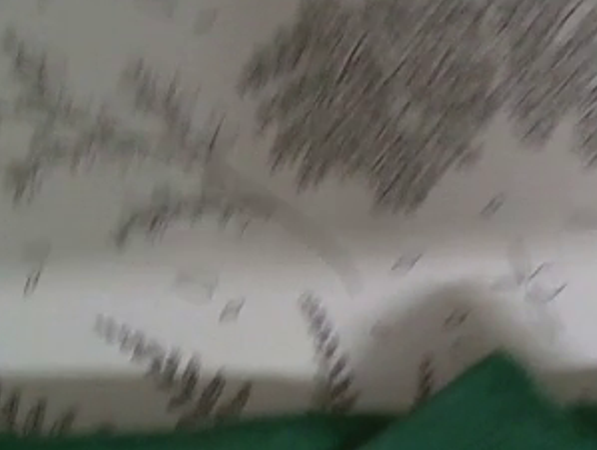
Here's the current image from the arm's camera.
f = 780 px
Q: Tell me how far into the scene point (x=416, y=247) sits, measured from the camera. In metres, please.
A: Around 0.161 m
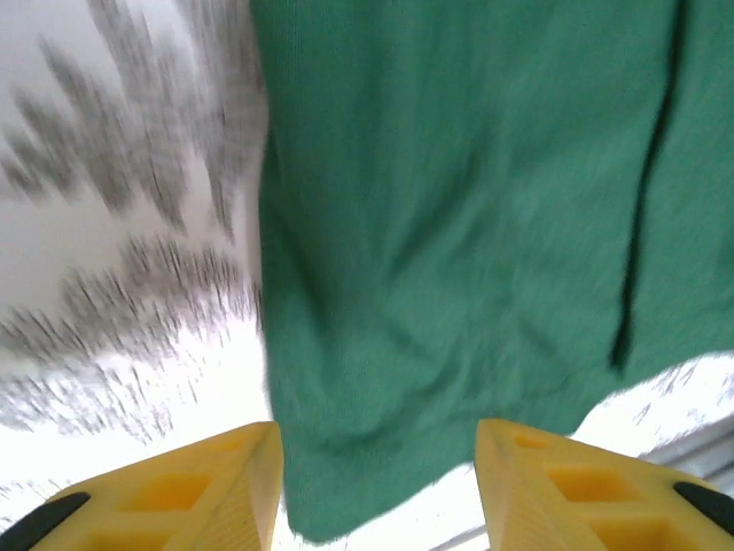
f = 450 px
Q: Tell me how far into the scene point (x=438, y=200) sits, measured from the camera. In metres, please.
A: Around 0.143 m
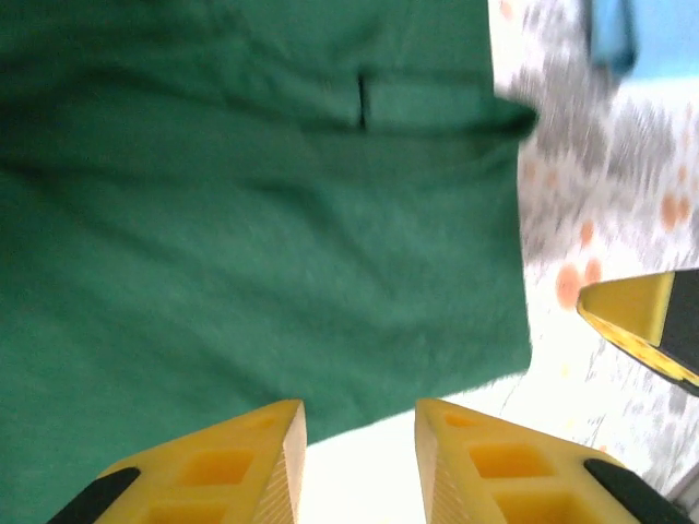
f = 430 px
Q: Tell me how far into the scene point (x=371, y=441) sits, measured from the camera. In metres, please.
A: Around 0.236 m
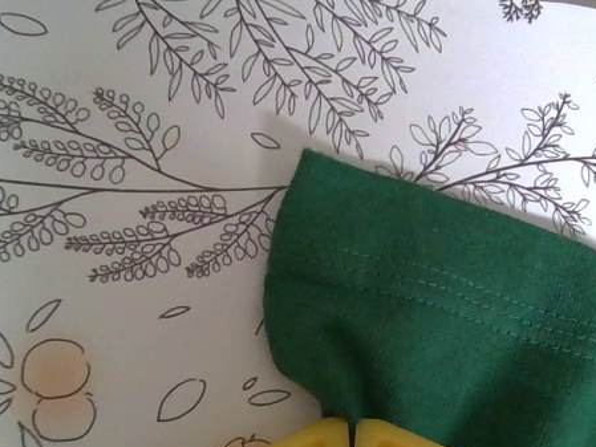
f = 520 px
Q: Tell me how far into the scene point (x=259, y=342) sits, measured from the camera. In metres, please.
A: Around 0.095 m
